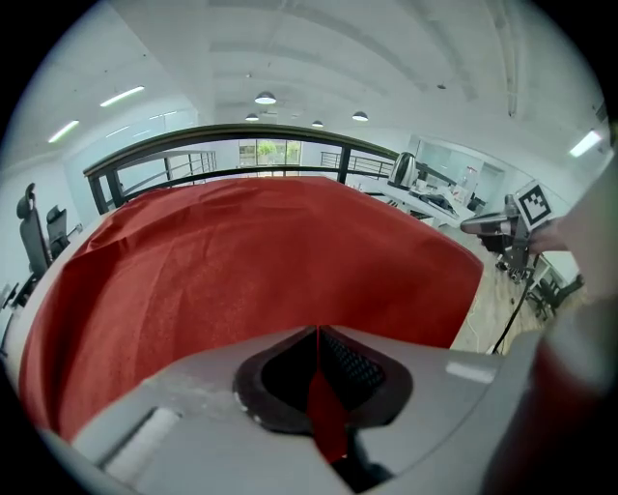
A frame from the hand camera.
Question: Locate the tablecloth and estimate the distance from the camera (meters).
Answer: <252, 260>, 0.187 meters

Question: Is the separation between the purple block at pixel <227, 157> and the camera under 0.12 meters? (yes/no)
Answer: not in frame

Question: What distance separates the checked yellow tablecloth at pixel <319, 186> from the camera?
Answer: not visible

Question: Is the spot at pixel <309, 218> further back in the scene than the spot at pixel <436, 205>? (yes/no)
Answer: no

